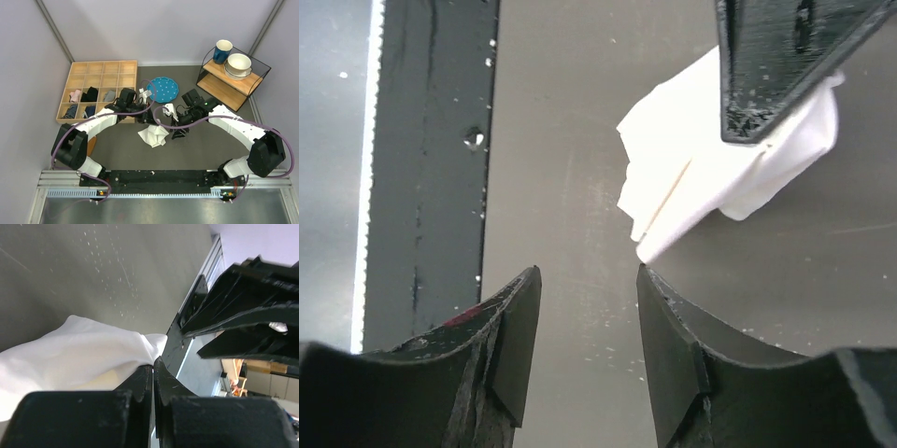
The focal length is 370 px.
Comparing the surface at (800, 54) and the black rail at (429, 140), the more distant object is the black rail at (429, 140).
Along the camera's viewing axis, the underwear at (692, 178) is 5.7 inches out.
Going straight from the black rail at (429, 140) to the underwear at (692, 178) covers 10.4 inches.
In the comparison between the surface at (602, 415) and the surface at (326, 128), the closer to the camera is the surface at (602, 415).
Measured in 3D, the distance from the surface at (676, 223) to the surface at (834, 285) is 6.6 inches.
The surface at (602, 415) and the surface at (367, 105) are 13.6 inches apart.
